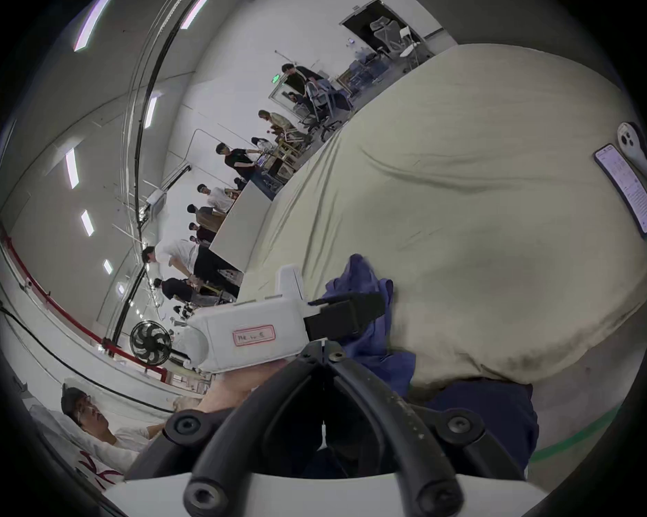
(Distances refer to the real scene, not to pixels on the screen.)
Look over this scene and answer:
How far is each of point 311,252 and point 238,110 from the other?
7735 millimetres

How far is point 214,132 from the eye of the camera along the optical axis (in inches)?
232.95

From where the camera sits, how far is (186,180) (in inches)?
295.81

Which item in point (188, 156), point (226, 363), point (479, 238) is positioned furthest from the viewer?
point (188, 156)

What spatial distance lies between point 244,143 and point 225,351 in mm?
8334

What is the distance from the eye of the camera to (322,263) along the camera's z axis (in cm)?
54.4

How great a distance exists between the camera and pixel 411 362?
0.23 meters

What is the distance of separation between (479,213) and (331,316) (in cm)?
27.7

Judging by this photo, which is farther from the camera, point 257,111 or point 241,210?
point 257,111

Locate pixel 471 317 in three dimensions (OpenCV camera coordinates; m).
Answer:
(0.190, 0.076, 0.198)

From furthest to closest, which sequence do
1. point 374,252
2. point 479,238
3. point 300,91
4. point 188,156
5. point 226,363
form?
point 188,156, point 300,91, point 374,252, point 479,238, point 226,363

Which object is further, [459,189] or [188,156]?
[188,156]

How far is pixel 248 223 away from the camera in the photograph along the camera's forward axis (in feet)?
4.70

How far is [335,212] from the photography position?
2.049 feet

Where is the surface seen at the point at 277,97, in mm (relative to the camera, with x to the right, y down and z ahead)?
(-1560, -5475, 5074)

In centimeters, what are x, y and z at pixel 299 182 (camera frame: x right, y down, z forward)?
(-16.2, -50.0, 122.5)

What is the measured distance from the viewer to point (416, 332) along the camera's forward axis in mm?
253

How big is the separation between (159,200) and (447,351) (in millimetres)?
7601

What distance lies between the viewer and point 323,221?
2.167 ft

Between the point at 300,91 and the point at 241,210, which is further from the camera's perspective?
the point at 300,91

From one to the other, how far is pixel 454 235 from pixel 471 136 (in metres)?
0.26

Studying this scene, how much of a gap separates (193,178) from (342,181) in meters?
9.93

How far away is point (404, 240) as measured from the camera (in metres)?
0.35
